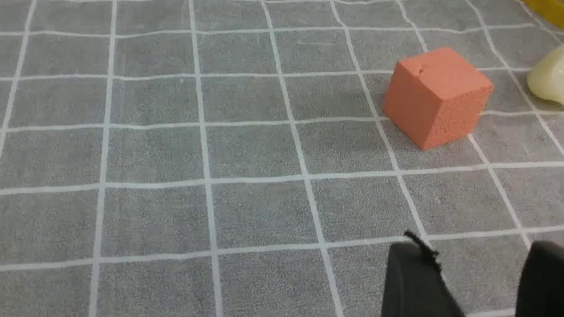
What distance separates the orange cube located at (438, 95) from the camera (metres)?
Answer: 0.272 m
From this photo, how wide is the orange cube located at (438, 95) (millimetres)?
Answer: 53 mm
